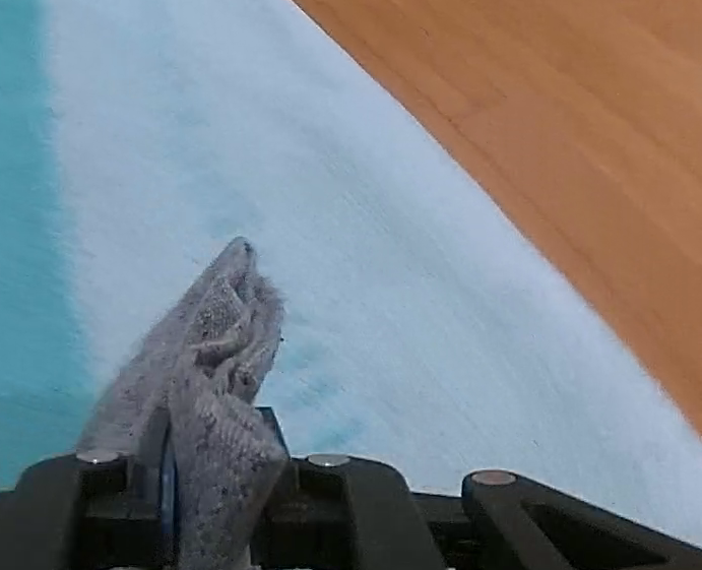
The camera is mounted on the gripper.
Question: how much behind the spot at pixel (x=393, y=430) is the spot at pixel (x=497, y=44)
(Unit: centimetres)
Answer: ~81.0 cm.

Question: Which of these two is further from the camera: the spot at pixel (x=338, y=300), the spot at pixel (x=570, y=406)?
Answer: The spot at pixel (x=338, y=300).

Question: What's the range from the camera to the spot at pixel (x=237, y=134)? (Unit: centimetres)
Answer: ~42.1 cm.

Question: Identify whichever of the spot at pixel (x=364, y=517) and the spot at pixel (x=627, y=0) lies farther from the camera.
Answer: The spot at pixel (x=627, y=0).

